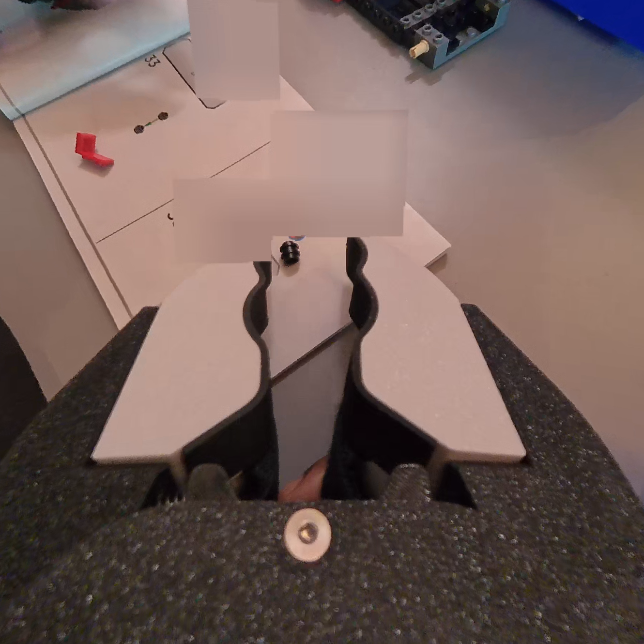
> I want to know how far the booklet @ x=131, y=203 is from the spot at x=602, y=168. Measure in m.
0.213 m.
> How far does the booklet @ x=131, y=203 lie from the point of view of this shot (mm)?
171 mm.
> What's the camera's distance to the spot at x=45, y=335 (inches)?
6.2 in.
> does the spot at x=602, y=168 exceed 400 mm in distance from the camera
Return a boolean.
False
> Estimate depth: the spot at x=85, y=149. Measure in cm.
17.2 cm.
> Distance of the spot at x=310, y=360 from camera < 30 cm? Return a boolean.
True
